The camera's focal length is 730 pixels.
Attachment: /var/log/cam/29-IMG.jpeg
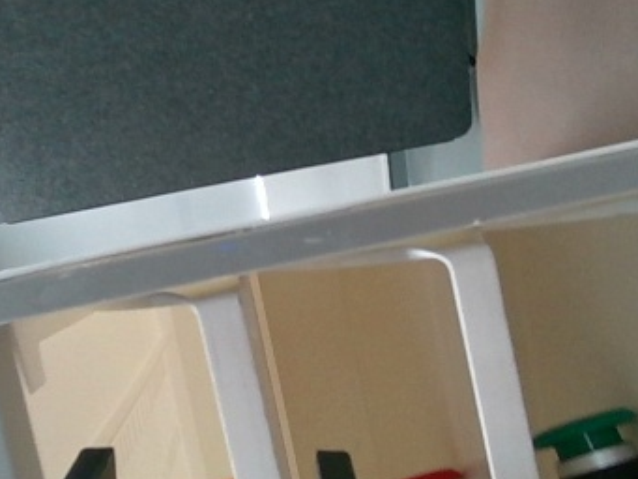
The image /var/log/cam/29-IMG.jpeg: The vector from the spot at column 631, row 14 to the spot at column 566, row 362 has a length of 204 mm.
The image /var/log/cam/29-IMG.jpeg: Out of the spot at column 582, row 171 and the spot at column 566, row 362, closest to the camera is the spot at column 582, row 171.
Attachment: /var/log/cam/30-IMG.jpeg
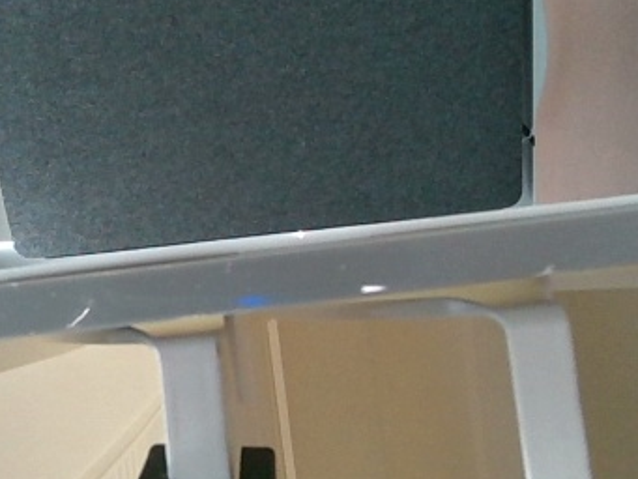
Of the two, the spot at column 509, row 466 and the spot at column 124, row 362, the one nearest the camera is the spot at column 509, row 466.
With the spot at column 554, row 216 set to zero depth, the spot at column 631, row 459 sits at 93 mm.
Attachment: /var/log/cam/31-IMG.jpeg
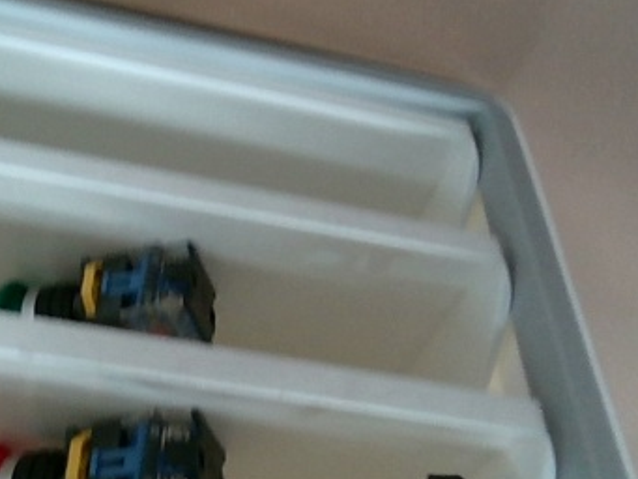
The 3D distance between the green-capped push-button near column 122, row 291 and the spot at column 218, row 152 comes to 84 mm.
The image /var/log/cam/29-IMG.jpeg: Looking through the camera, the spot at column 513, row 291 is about 280 mm away.
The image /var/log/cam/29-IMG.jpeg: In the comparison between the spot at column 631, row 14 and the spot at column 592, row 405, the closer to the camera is the spot at column 592, row 405.
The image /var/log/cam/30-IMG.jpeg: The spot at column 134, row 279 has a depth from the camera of 130 mm.
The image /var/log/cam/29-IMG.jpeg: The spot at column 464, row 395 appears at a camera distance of 213 mm.
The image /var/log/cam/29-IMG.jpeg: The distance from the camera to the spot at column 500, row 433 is 195 mm.
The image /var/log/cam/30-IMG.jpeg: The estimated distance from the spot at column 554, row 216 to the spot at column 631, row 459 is 128 mm.
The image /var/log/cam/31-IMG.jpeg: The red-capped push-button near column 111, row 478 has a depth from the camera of 208 mm.
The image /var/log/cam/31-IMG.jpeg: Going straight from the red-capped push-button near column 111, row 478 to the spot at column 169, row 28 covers 170 mm.
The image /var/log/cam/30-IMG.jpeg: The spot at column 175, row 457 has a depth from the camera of 137 mm.
